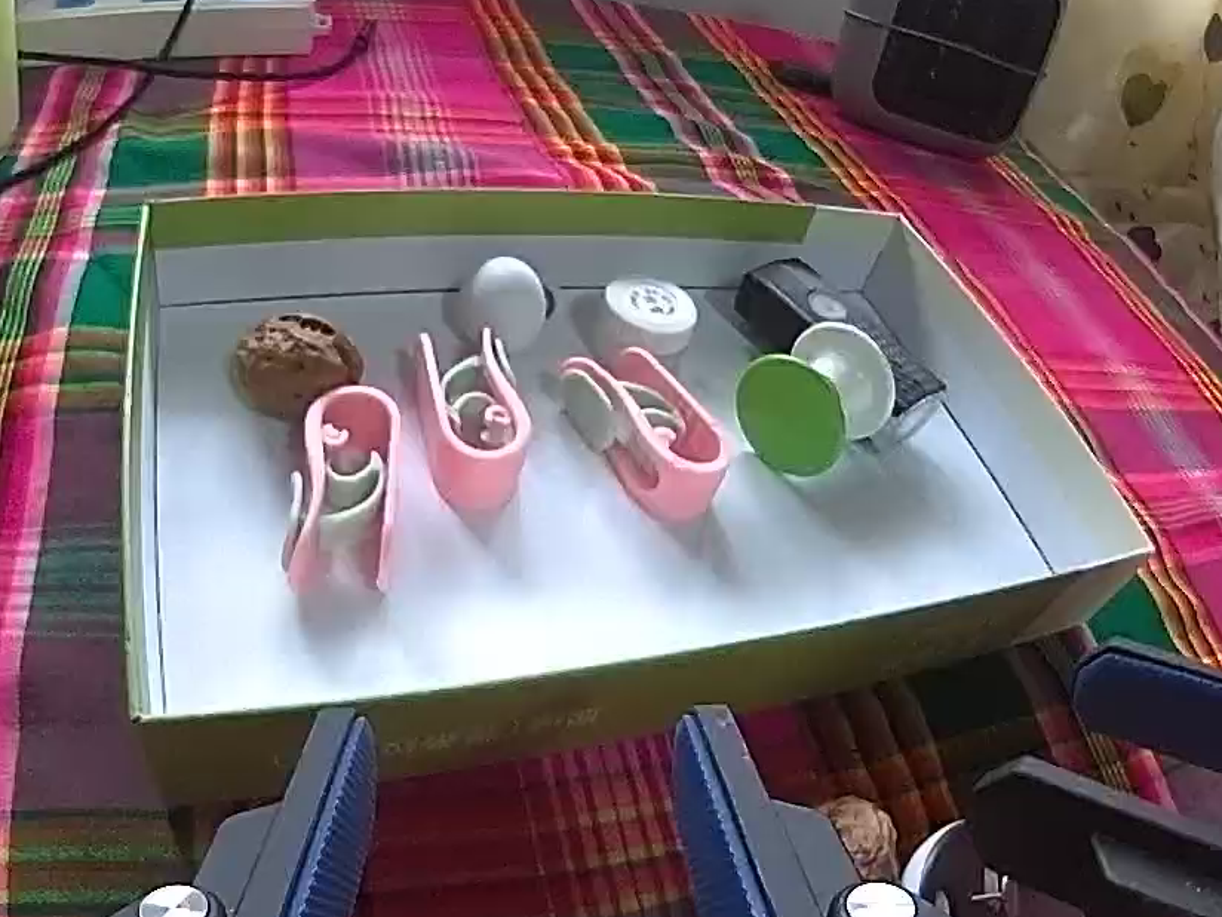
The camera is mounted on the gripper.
(1) Which side edge of the image, right or left, would the walnut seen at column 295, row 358 reach if pushed sideways along the longest route out?
Solution: Right
(2) Suppose a robot must pull the walnut, not push it, so it lines up with the image centre. Which side of the walnut should the gripper hold, right or left?
Solution: Right
